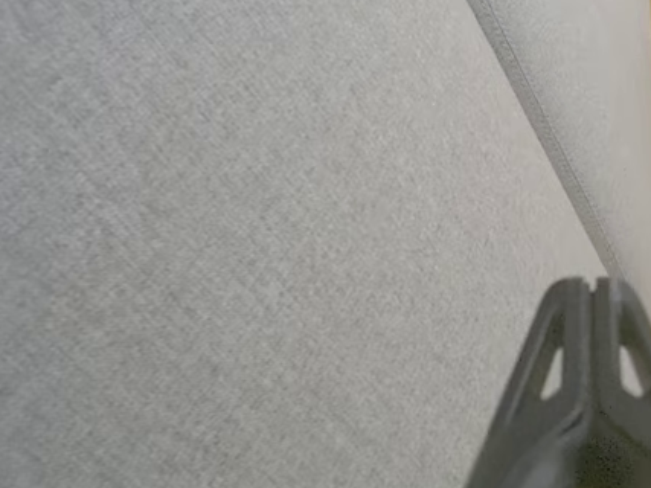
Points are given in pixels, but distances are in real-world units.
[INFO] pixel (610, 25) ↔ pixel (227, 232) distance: 714 mm
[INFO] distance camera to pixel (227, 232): 233 mm
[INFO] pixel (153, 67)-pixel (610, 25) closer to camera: pixel (153, 67)
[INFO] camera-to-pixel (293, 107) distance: 268 mm
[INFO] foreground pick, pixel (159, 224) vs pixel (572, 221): pixel (159, 224)
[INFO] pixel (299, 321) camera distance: 246 mm
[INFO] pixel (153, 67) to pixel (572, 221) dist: 346 mm
